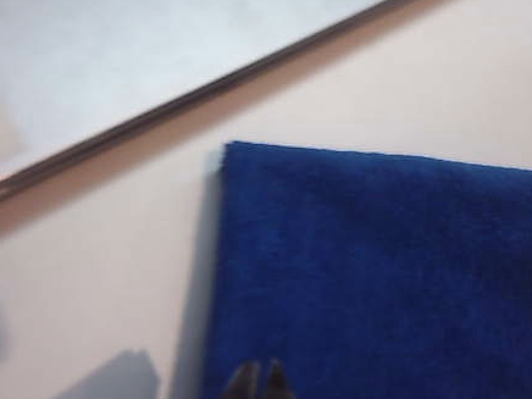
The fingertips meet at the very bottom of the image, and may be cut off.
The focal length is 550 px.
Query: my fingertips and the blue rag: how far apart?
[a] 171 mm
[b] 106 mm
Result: [b]
